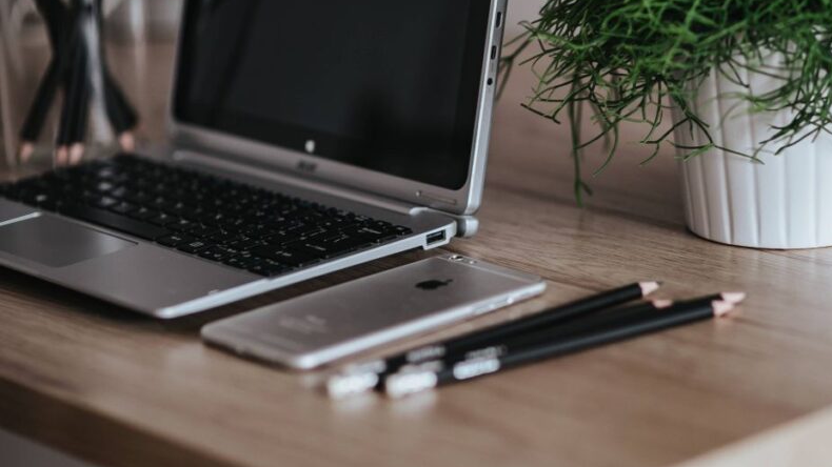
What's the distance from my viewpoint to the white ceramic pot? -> 82.8 cm
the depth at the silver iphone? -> 77.7 cm
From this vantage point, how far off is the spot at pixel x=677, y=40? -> 78.7 cm
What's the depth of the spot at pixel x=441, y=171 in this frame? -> 90.0 cm
